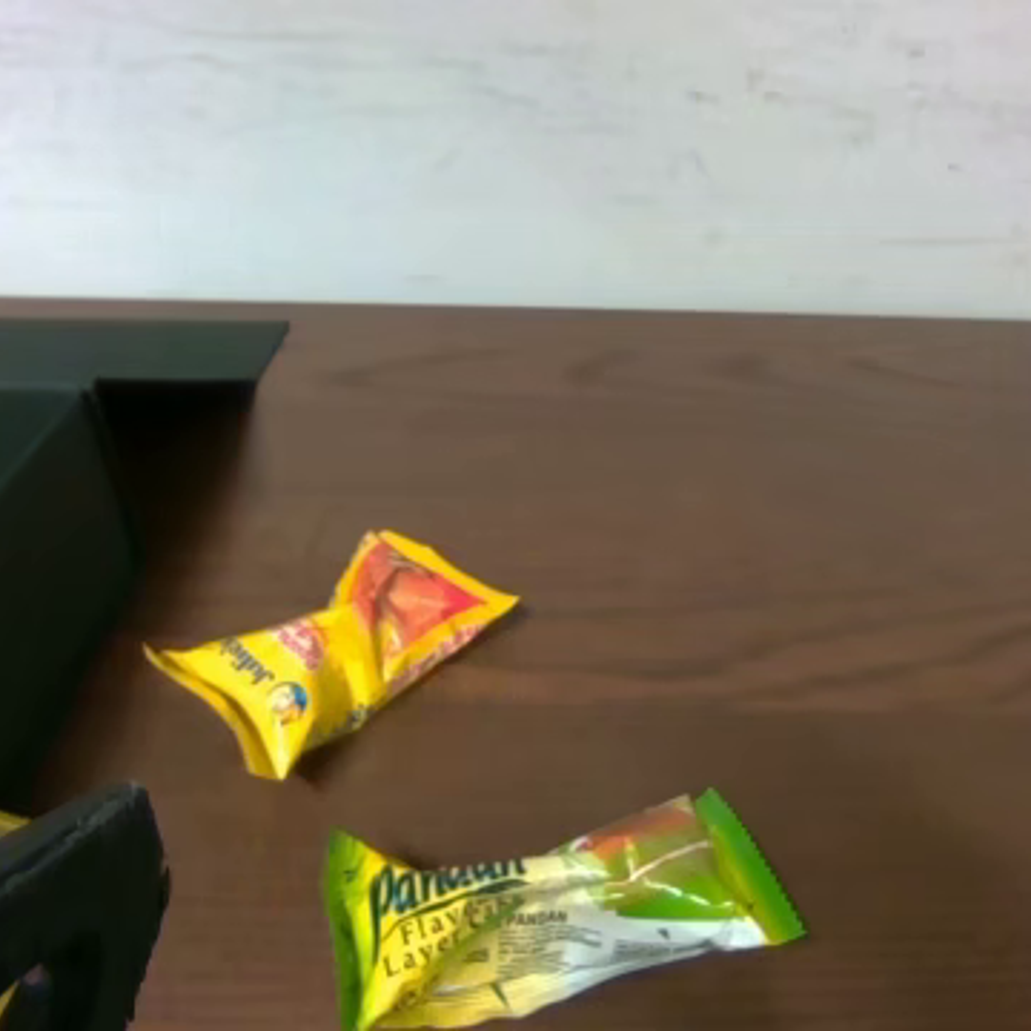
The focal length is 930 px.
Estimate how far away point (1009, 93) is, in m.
0.54
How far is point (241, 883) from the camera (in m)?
0.27
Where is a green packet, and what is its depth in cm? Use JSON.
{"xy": [485, 940], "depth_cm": 23.2}
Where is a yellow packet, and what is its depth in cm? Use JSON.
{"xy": [296, 677], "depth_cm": 28.9}
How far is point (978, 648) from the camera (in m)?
0.35
